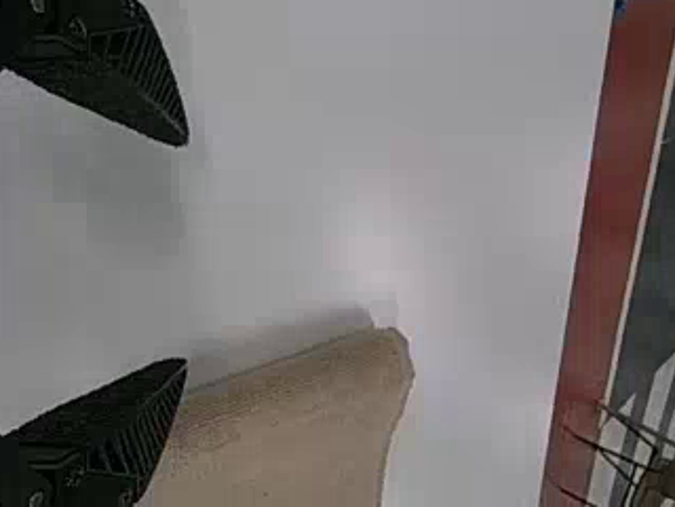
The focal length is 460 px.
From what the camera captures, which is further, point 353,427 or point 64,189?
point 353,427

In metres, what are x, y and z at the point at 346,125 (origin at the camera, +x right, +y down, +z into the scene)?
(0.006, -0.076, 0.272)

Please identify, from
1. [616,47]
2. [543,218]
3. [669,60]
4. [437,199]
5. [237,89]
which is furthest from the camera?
[669,60]

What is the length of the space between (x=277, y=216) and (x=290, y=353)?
9.3cm

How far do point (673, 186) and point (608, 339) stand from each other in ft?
3.56

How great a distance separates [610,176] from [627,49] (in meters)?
0.61

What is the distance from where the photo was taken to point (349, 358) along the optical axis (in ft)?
0.95

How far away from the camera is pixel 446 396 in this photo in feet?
1.39

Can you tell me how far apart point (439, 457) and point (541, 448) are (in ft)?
0.72

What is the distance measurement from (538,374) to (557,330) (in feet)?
0.18

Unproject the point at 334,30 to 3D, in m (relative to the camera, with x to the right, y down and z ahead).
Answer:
(-0.001, -0.121, 0.248)

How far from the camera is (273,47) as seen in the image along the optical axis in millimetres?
232

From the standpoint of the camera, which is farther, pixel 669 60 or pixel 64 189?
pixel 669 60

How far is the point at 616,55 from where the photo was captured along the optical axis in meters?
1.98

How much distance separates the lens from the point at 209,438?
9.40 inches

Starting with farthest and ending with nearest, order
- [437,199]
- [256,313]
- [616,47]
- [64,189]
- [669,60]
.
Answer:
[669,60]
[616,47]
[437,199]
[256,313]
[64,189]

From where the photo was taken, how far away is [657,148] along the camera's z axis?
2528 mm

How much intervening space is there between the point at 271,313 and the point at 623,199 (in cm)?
273.7

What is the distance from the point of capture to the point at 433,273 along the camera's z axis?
0.36 m

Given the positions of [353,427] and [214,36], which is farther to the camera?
[353,427]

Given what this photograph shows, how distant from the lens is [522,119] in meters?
0.36

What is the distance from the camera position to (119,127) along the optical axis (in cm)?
20.5

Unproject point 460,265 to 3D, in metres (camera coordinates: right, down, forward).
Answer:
(0.103, 0.010, 0.376)
